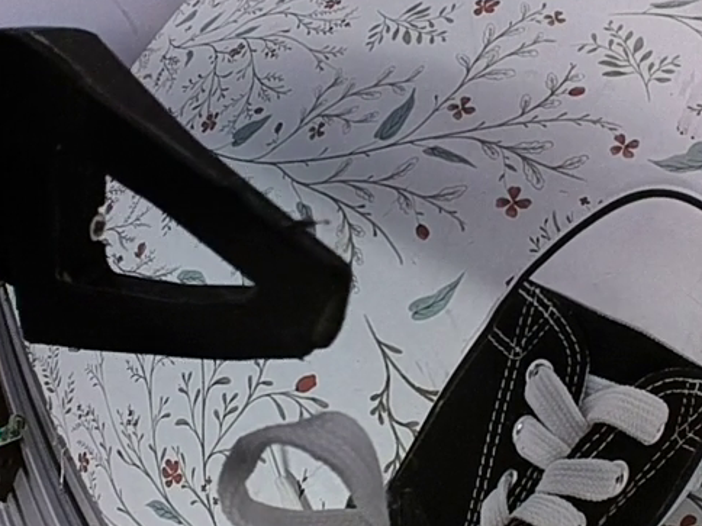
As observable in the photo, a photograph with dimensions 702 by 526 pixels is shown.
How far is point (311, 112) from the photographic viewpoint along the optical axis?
288mm

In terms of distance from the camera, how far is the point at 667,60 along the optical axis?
184 mm

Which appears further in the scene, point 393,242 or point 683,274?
point 393,242

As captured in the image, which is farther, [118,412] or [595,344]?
[118,412]

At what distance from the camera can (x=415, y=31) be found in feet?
0.897

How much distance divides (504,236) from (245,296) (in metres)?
0.144

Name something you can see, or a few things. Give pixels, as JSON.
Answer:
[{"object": "looped lace", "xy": [292, 489]}]

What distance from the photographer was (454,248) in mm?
205

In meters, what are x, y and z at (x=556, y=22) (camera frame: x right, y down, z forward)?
(0.107, -0.127, 0.224)

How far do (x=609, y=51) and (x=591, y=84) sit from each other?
2.4 cm

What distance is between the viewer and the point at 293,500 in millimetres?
195

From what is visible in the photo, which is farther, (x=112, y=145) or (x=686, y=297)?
(x=686, y=297)

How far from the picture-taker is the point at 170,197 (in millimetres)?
69

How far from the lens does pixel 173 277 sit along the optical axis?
0.958 ft

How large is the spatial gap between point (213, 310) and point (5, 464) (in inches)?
15.02

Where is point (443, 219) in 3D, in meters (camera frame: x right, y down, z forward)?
(0.040, -0.019, 0.213)

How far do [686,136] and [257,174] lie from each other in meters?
0.229

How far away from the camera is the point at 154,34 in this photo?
1.827 feet
